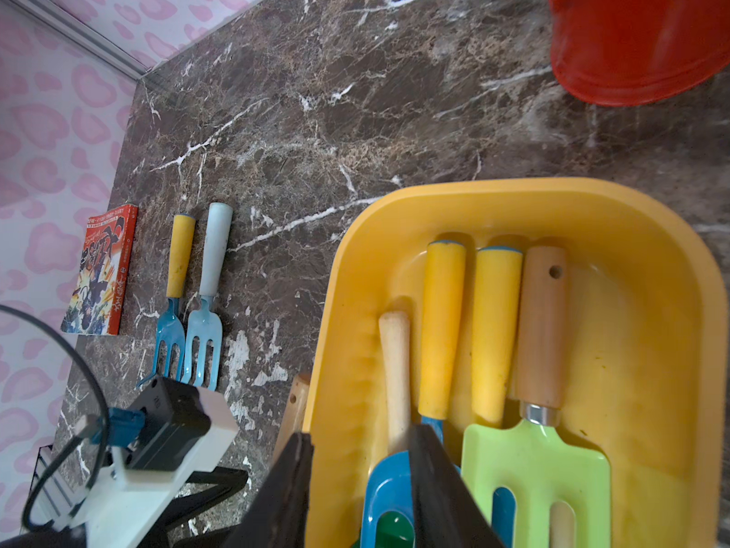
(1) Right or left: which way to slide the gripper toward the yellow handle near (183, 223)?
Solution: My answer: left.
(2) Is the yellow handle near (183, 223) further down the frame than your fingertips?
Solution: No.
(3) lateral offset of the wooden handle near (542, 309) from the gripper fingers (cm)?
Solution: Should be 9.6 cm right.
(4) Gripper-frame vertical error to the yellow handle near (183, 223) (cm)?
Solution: It's 3.3 cm down in the gripper's frame.
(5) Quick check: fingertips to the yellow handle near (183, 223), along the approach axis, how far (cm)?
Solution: Looks like 31.8 cm.
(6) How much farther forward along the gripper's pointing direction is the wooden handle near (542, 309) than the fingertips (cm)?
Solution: Close to 7.7 cm.
